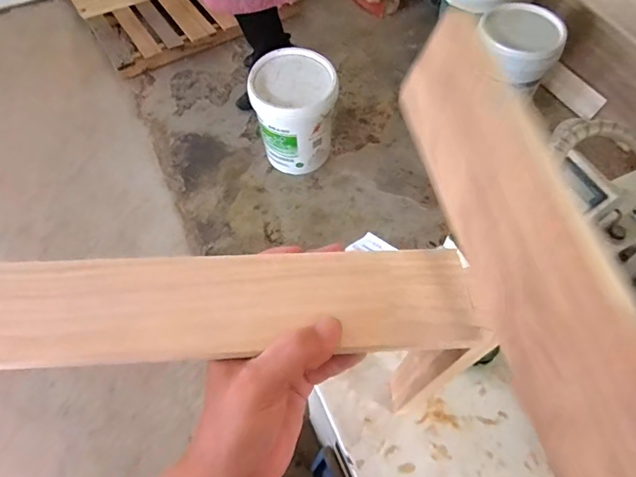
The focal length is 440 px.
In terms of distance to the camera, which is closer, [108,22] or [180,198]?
[180,198]

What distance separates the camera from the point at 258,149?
65.83 inches

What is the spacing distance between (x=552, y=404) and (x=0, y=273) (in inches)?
11.89

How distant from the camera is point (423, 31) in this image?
6.645 feet

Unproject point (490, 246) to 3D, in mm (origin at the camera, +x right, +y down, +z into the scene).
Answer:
(86, 4, 220)

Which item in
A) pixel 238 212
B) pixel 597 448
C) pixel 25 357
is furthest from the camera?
pixel 238 212

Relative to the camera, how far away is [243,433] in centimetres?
22.8

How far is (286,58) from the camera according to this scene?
4.814ft

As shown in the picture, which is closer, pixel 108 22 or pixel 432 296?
pixel 432 296

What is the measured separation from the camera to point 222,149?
1.702 meters

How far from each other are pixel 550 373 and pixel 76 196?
1.715 meters

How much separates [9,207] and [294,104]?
103.0 centimetres

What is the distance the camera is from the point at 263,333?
0.825ft

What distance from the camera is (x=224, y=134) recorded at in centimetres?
173.5

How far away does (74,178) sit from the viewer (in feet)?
5.344

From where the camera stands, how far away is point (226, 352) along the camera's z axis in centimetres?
24.7

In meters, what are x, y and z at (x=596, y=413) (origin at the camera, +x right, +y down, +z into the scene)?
(0.111, 0.070, 0.175)

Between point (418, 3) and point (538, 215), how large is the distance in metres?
2.146

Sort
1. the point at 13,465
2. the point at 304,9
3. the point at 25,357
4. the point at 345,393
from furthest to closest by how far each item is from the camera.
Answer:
the point at 304,9 > the point at 13,465 > the point at 345,393 > the point at 25,357

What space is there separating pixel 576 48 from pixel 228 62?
1.401 metres

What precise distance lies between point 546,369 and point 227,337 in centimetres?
16.2

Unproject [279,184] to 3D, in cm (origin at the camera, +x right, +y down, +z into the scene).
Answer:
(-14.2, -19.9, 161.1)

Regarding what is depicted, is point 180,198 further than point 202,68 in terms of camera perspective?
No
